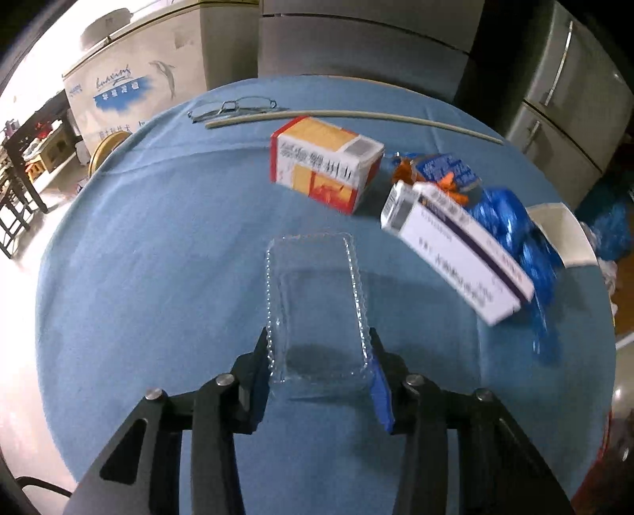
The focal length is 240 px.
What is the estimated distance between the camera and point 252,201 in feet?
0.61

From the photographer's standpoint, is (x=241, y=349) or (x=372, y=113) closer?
(x=241, y=349)

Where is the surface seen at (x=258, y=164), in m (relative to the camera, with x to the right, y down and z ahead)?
(-0.056, -0.104, 0.214)

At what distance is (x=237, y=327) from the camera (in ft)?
0.44

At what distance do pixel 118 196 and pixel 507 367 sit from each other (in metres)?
0.39

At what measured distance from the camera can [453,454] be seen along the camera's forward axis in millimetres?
98

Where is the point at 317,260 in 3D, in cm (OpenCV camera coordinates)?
(0.1, -0.5, 10.9)

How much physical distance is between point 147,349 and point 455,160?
1.032 ft

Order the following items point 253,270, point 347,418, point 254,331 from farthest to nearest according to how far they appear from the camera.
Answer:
1. point 253,270
2. point 254,331
3. point 347,418

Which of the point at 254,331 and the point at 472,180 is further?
the point at 472,180

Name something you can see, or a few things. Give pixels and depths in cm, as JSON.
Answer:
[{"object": "blue-orange wrapper", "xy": [440, 170], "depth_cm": 20.3}, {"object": "round blue-cloth tabletop", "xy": [158, 257], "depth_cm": 15.4}, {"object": "thin pale stick", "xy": [348, 113], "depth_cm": 28.8}]

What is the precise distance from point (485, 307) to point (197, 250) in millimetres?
211

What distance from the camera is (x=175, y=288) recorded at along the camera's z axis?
0.14m

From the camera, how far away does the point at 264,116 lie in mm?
267

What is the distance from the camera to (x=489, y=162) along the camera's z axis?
0.28 m

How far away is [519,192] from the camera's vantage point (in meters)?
0.26

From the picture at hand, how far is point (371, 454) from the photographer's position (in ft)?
0.34

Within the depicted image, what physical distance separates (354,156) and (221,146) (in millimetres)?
162
